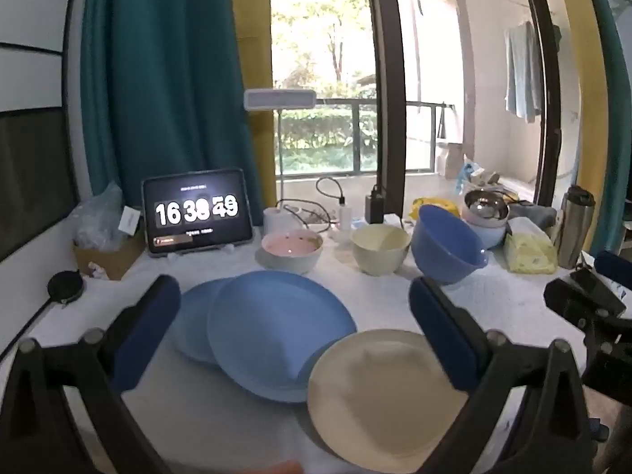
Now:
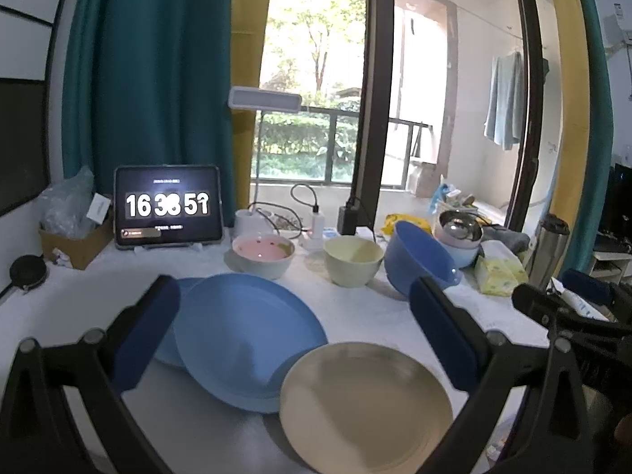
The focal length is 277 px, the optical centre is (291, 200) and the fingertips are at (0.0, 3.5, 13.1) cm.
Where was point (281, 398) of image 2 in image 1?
[309, 388]
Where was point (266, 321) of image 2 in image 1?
[296, 315]
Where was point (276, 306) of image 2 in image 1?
[305, 299]
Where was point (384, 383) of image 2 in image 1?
[411, 368]
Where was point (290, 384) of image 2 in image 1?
[317, 375]
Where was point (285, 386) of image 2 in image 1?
[313, 377]
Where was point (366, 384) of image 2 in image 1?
[393, 370]
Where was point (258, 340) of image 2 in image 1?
[288, 334]
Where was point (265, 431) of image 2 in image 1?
[296, 422]
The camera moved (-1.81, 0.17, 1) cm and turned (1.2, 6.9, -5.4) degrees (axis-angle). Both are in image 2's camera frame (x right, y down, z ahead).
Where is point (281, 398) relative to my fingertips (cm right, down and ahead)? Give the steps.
Match in image 1: (309, 388)
Lens distortion: too large to triangulate
Estimated depth ≈ 21.5 cm
Right of the camera ≈ -1.0 cm
Down from the camera ≈ 18.9 cm
From the fingertips = (right, down, depth) - fingertips = (-1.0, 18.9, 21.5) - (0.0, 3.5, 13.1) = (-1.0, 15.4, 8.4) cm
Between the fingers? no
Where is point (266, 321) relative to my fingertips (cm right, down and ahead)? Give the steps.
Match in image 1: (296, 315)
Lens distortion: too large to triangulate
Estimated depth ≈ 34.3 cm
Right of the camera ≈ -3.3 cm
Down from the camera ≈ 16.1 cm
From the fingertips = (right, down, depth) - fingertips = (-3.3, 16.1, 34.3) - (0.0, 3.5, 13.1) = (-3.3, 12.6, 21.2) cm
Between the fingers? no
